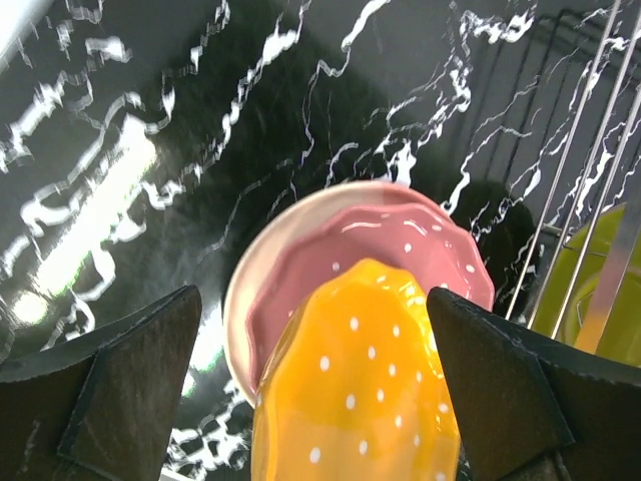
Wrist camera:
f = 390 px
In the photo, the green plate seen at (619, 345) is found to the right of the gripper.
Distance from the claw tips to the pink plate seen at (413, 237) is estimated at 159 millimetres.
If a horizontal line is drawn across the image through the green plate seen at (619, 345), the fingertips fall above it.
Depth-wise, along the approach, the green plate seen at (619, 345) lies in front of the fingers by 26 millimetres.
